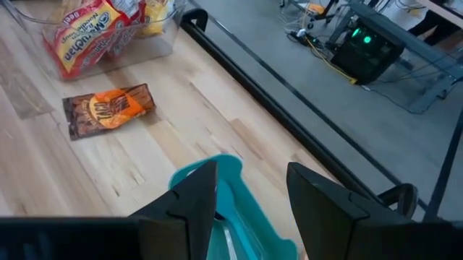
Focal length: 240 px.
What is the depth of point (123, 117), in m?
0.350
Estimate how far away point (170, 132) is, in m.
0.375
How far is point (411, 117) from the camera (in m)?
2.639
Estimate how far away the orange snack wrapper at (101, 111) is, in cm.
33.1
